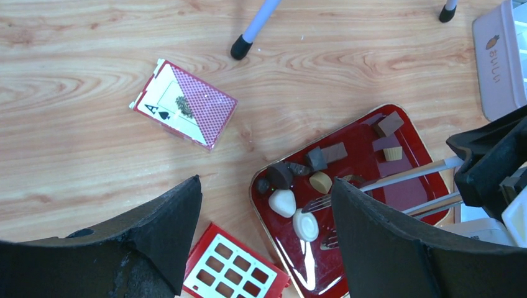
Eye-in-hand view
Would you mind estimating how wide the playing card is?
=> 6.3 cm
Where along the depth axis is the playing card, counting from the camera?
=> 28.3 cm
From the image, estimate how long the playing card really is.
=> 9.1 cm
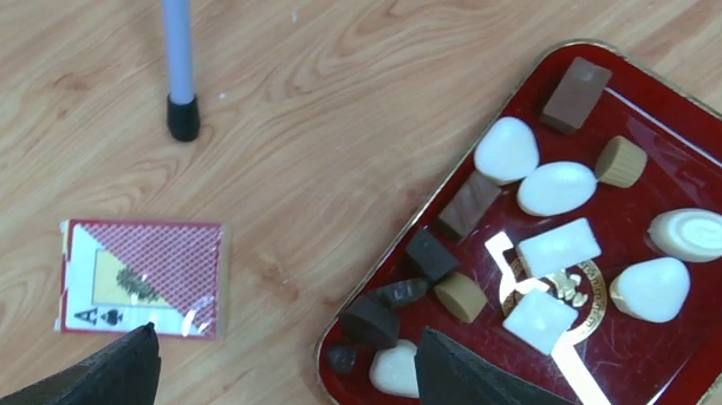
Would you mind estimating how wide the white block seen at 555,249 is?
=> 2.0 cm
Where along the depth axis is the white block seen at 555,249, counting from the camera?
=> 26.2 cm
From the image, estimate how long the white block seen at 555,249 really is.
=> 3.8 cm
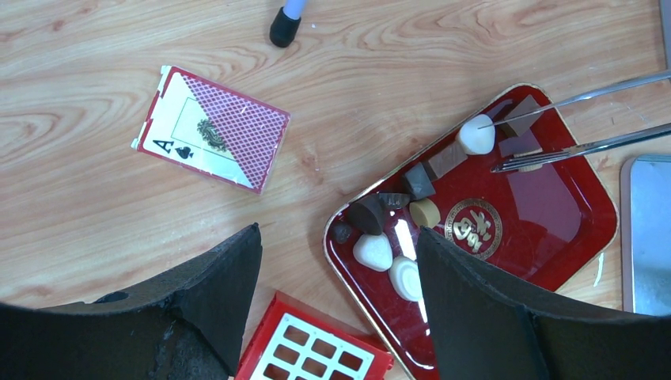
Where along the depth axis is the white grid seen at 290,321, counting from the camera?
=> 23.5 cm
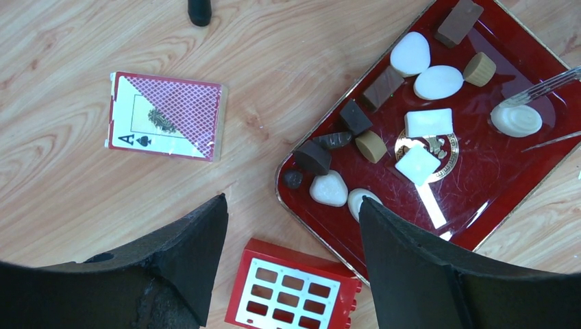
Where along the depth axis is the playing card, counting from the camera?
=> 24.4 cm
